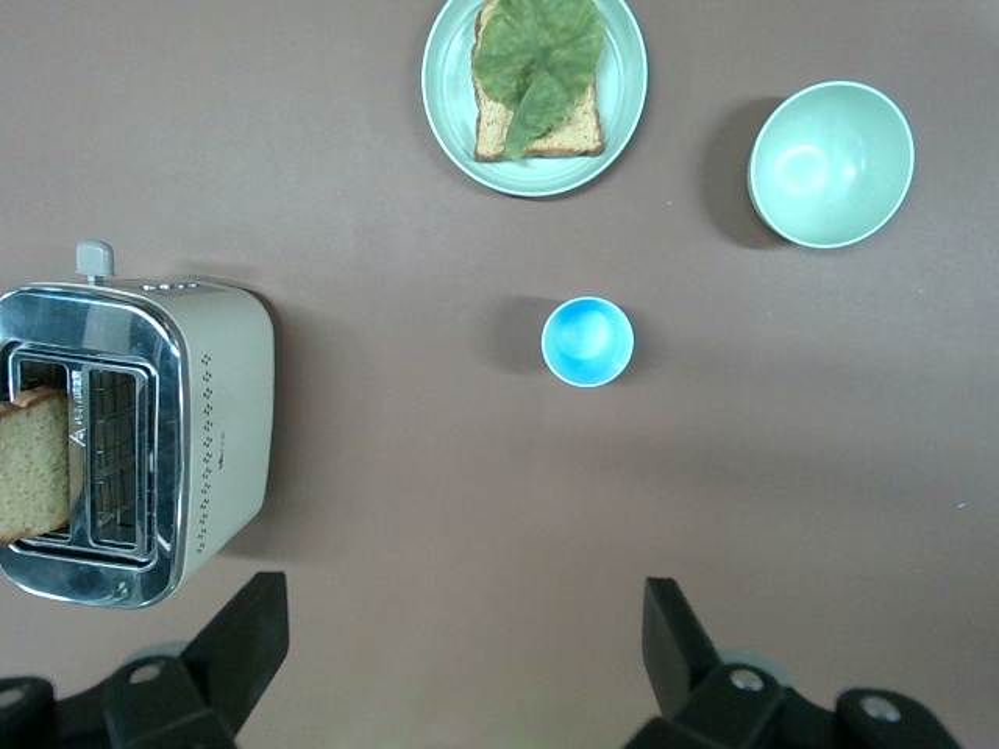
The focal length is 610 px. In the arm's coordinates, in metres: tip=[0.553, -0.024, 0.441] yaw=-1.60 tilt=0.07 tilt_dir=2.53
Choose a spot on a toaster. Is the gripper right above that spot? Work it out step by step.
Toaster: at (161, 362)
Where the gripper would land: (512, 377)
Offset right in the image ≈ -0.244 m
Offset up in the image ≈ 0.040 m
Image right, in the arm's axes = (cos(yaw), sin(yaw)) = (cos(-1.60), sin(-1.60)) = (-0.029, -1.000)
Image up, in the arm's axes = (-sin(yaw), cos(yaw)) = (1.000, -0.029)
Move = offset right × image right + offset up × image up = -0.244 × (-0.029, -1.000) + 0.040 × (1.000, -0.029) = (0.047, 0.243) m
Goal = tip + move = (0.553, -0.024) + (0.047, 0.243) = (0.600, 0.219) m
Distance to move = √(0.047² + 0.243²) = 0.248 m
Lined up (within 0.02 m)? 0.248 ≥ 0.02, so no
